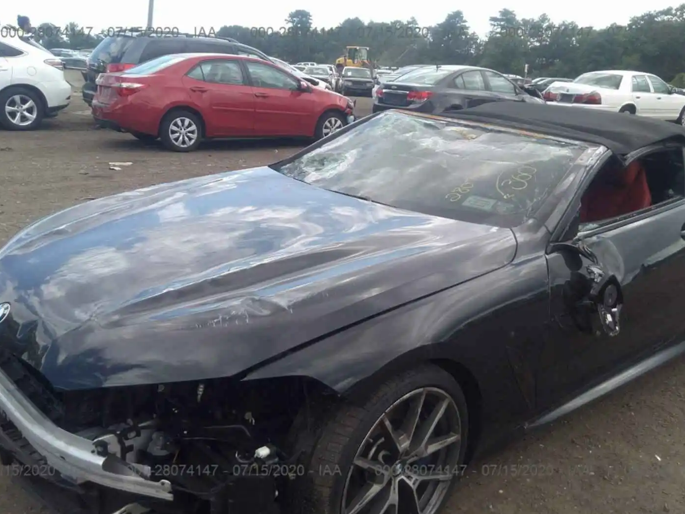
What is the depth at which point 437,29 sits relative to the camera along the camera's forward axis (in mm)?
66362

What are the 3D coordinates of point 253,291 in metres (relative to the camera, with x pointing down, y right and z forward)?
(0.11, -0.29, 2.50)

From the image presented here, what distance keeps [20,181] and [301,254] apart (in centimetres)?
670

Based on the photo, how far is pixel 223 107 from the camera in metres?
11.4

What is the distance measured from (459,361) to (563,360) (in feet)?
2.28

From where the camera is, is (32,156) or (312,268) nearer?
(312,268)

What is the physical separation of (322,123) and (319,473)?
1066 cm

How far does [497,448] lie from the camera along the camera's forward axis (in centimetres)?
302

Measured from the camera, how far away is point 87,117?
1465 cm

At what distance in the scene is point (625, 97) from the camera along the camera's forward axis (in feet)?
58.7

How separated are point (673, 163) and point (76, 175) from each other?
23.0 ft

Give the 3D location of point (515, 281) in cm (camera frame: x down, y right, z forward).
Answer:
(9, 66, 287)

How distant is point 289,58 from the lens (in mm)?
58773

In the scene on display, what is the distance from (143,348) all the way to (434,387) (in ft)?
3.28

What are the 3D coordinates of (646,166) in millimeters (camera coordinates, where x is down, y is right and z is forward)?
(-473, 1591, 3906)

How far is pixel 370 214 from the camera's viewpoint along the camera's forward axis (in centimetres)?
330

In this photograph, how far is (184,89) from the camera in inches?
434

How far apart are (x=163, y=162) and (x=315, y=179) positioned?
22.2 ft

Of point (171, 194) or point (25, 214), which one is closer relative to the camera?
point (171, 194)

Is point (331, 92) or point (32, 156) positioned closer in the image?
point (32, 156)

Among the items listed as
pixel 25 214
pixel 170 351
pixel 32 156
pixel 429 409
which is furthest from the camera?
pixel 32 156

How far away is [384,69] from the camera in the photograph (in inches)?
1624

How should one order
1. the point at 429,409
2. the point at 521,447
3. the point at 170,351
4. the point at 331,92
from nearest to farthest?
the point at 170,351, the point at 429,409, the point at 521,447, the point at 331,92
